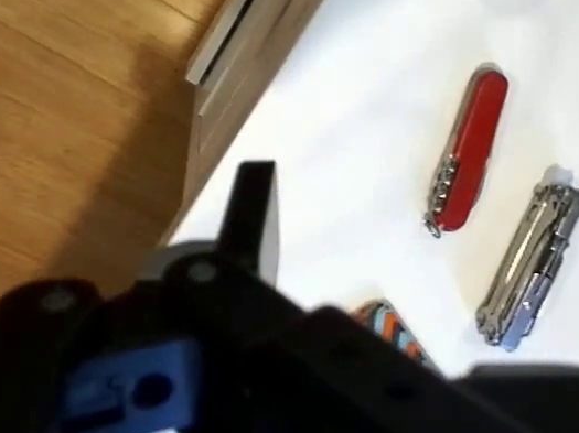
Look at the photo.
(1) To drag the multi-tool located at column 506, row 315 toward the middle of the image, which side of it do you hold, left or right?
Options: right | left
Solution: left
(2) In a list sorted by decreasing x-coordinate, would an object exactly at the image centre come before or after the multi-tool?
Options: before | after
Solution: after
